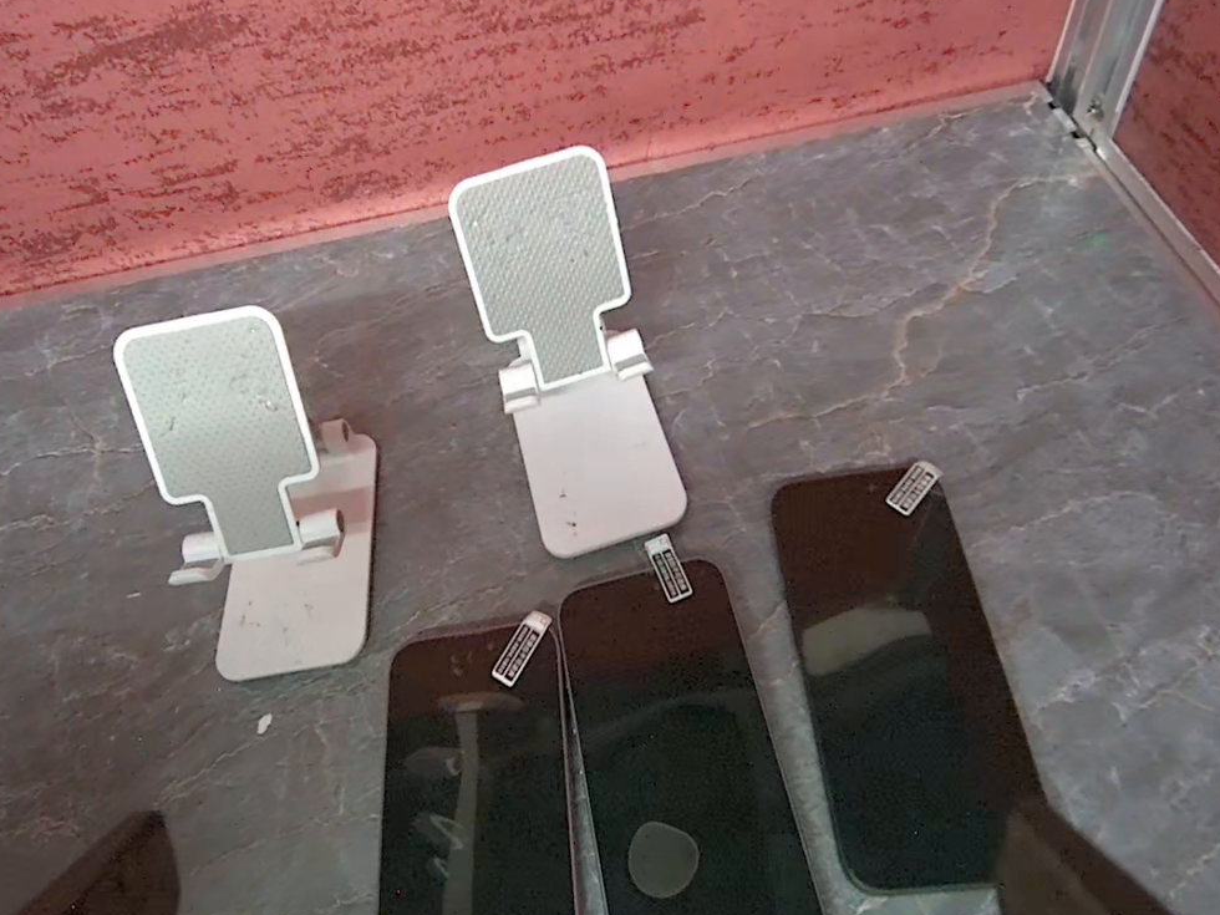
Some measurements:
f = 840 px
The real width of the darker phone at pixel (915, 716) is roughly 7 cm.
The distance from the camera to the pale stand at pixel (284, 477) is 34 cm.
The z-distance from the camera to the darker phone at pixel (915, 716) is 31 cm.
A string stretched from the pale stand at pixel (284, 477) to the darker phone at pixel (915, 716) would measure 26 cm.
